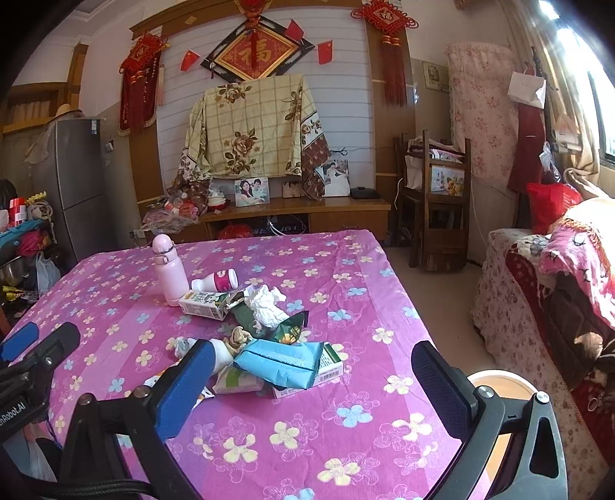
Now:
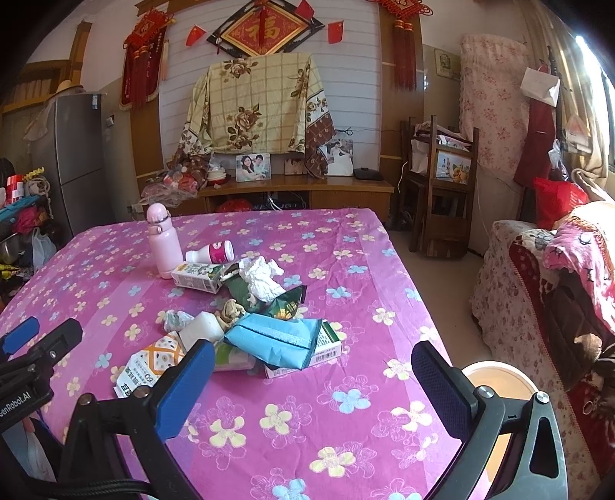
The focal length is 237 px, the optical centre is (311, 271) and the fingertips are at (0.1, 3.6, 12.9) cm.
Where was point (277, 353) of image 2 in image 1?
[283, 375]
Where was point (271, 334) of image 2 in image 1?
[277, 358]
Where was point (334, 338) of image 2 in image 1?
[337, 359]
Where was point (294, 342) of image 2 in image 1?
[298, 365]
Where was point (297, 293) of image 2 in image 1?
[300, 318]
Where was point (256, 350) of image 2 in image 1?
[264, 373]
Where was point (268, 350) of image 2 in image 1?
[275, 373]
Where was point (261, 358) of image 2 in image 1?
[269, 380]
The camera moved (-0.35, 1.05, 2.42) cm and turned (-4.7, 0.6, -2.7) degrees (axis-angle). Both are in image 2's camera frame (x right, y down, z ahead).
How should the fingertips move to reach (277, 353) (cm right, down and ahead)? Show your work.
Match in image 1: (283, 375)
Lens distortion: small
With the camera's turn undone = (283, 375) rotated by (4.7, -0.6, 2.7) degrees = (277, 351)
Disparity in y = 351 - 353 = -2 px, too small to triangulate
Depth by eye ≈ 24.5 cm
Right of the camera ≈ -3.7 cm
Down from the camera ≈ 8.9 cm
Offset = (right, down, depth) - fingertips = (-3.7, 8.9, 24.5) - (0.1, 3.6, 12.9) = (-3.8, 5.3, 11.6) cm
Between the fingers? no
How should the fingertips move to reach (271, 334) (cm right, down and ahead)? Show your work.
Match in image 1: (277, 358)
Lens distortion: small
With the camera's turn undone = (277, 358) rotated by (4.7, -0.6, 2.7) degrees = (272, 335)
Disparity in x = 272 - 271 = 1 px, too small to triangulate
Depth by eye ≈ 26.8 cm
Right of the camera ≈ -4.7 cm
Down from the camera ≈ 7.5 cm
Offset = (right, down, depth) - fingertips = (-4.7, 7.5, 26.8) - (0.1, 3.6, 12.9) = (-4.8, 3.9, 13.9) cm
Between the fingers? no
